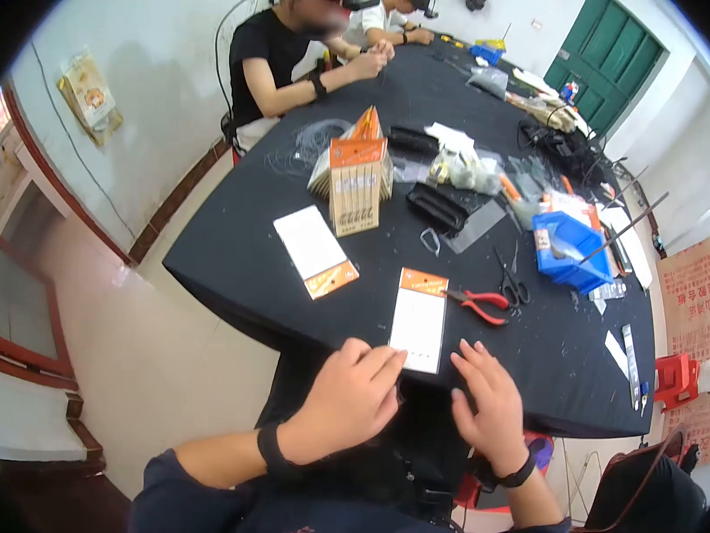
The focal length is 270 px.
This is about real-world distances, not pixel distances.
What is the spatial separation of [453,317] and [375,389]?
173 mm

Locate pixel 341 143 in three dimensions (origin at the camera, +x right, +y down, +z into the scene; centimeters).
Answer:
(-1.8, -15.4, 31.9)

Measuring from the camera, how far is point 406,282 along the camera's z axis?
15.29 inches

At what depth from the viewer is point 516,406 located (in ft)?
0.856

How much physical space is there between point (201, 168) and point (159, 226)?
1.208 ft

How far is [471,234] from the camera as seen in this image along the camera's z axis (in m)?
0.443

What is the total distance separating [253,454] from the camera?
22.3 centimetres

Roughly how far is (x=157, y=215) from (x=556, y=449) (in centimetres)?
230.8

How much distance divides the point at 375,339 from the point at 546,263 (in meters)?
0.330

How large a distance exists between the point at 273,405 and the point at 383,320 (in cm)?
30.4

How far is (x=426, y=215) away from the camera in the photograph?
1.460ft

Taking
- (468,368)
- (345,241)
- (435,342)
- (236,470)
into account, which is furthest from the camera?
(345,241)

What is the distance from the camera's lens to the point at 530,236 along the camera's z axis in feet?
1.538

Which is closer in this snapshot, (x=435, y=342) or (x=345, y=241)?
(x=435, y=342)

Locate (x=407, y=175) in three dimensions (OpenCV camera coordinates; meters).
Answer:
(0.096, -0.171, 0.487)

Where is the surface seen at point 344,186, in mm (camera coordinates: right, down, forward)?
(-14, -108, 360)

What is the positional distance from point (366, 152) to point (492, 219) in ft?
0.946

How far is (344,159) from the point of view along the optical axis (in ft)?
1.080

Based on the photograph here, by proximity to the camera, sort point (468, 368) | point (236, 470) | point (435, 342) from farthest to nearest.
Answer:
point (435, 342) > point (468, 368) > point (236, 470)

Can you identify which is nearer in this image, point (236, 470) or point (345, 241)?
point (236, 470)

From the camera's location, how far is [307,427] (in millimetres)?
233

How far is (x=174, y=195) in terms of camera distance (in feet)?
3.575
